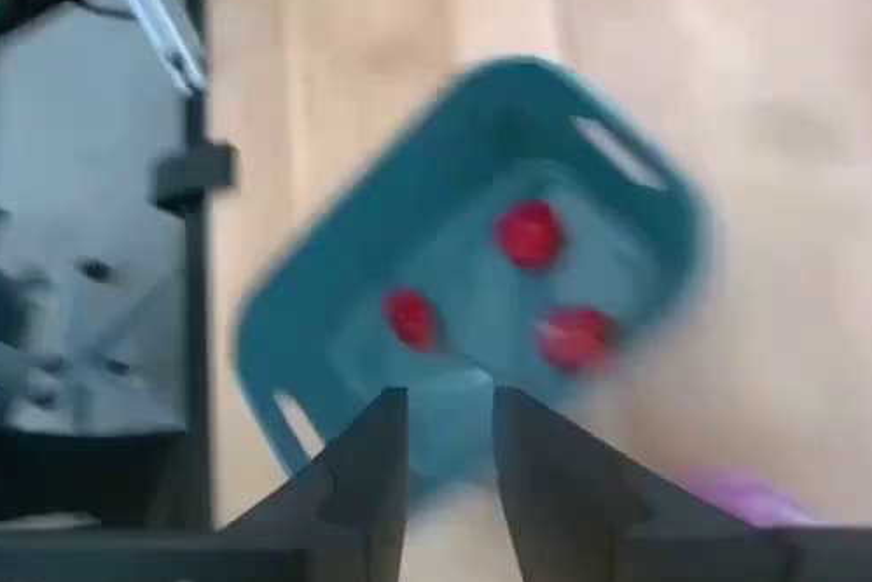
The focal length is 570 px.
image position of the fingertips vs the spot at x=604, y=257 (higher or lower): Lower
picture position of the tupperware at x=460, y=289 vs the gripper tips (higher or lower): Higher
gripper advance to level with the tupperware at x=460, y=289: 0.129 meters
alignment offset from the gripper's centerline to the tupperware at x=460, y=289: Right by 0.012 meters, then down by 0.020 meters
